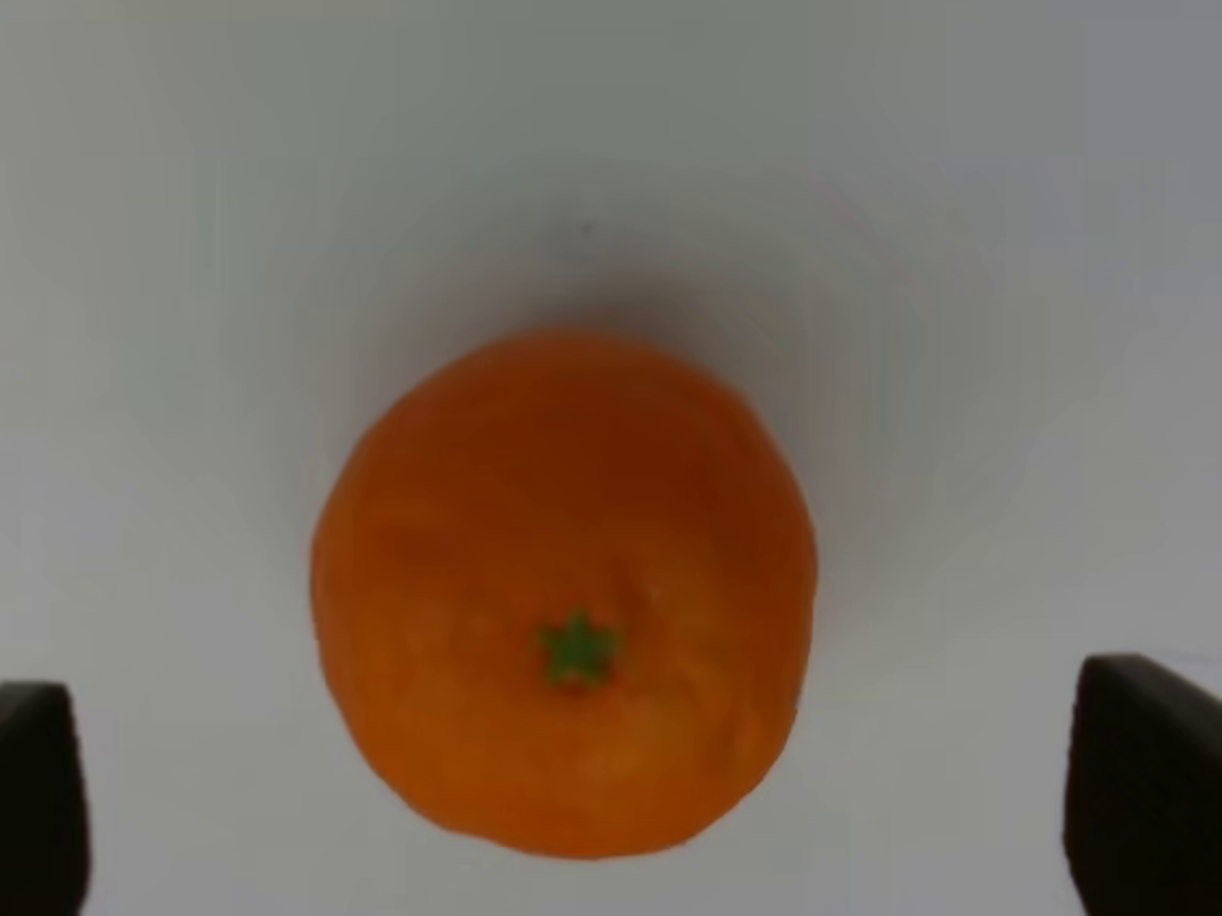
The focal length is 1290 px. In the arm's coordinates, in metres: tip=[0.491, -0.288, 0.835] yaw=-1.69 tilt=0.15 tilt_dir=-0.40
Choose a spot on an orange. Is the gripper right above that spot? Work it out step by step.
Orange: pixel (563, 548)
Spot straight below the gripper: (548, 563)
Offset right in the image ≈ 0.002 m
Offset up in the image ≈ 0.001 m
Image right, in the arm's axes = (cos(yaw), sin(yaw)) = (cos(-1.69), sin(-1.69)) = (-0.119, -0.993)
Image up, in the arm's axes = (-sin(yaw), cos(yaw)) = (0.993, -0.119)
Move = offset right × image right + offset up × image up = 0.002 × (-0.119, -0.993) + 0.001 × (0.993, -0.119) = (0.001, -0.002) m
Goal = tip + move = (0.491, -0.288) + (0.001, -0.002) = (0.492, -0.290) m
Length of the move = √(0.001² + (-0.002)²) = 0.002 m
Lined up (within 0.02 m)? 0.002 < 0.02, so yes
